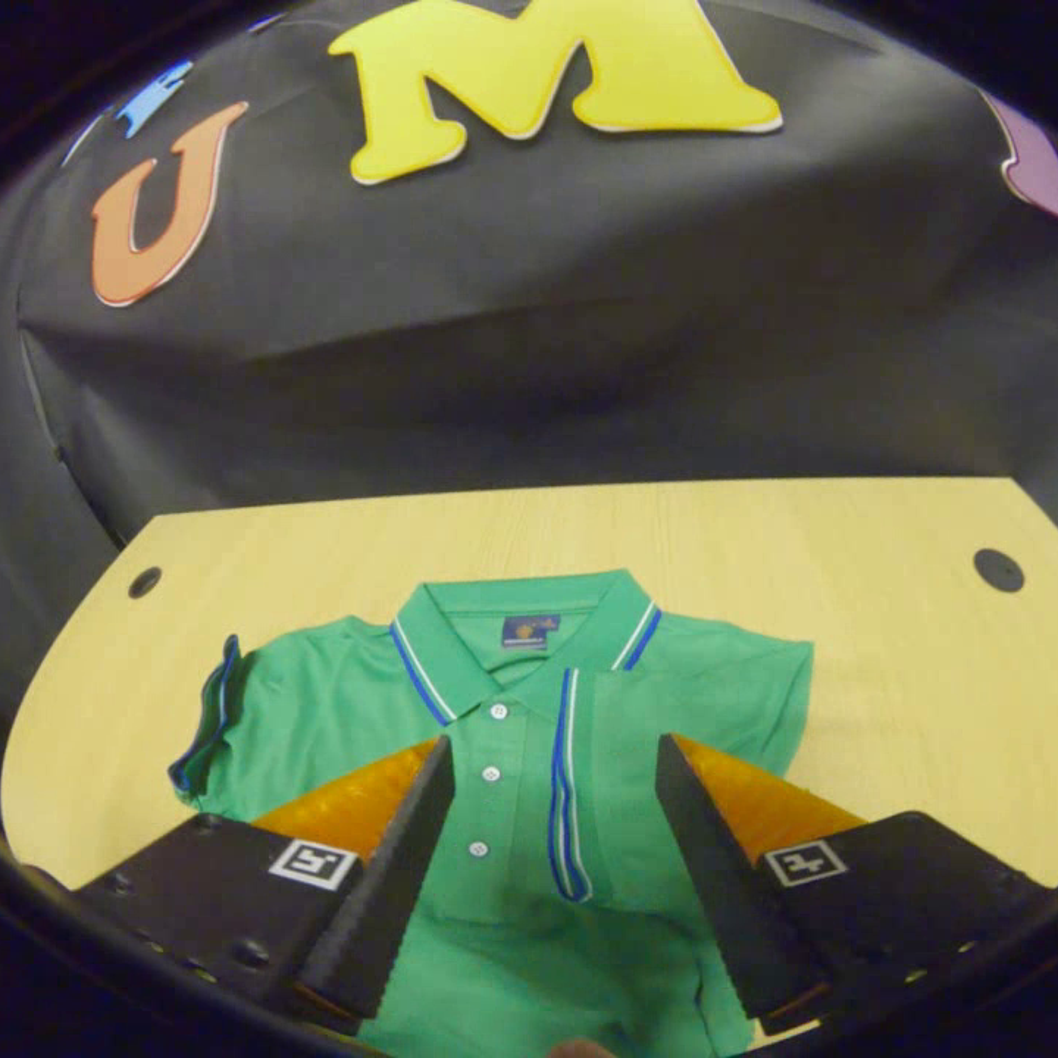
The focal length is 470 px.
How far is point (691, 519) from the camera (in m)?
0.371
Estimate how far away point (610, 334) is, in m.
0.347
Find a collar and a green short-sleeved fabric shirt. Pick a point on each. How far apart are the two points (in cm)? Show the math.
Collar: pixel (456, 685), depth: about 25.9 cm
Green short-sleeved fabric shirt: pixel (541, 666), depth: about 26.7 cm
Offset in the image plane: about 5.1 cm
Depth offset = 26.7 - 25.9 = 0.8 cm
Distance = sqrt(offset in the image plane^2 + depth offset^2) = sqrt(5.1^2 + 0.8^2) = 5.2 cm
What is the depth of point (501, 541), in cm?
37.5
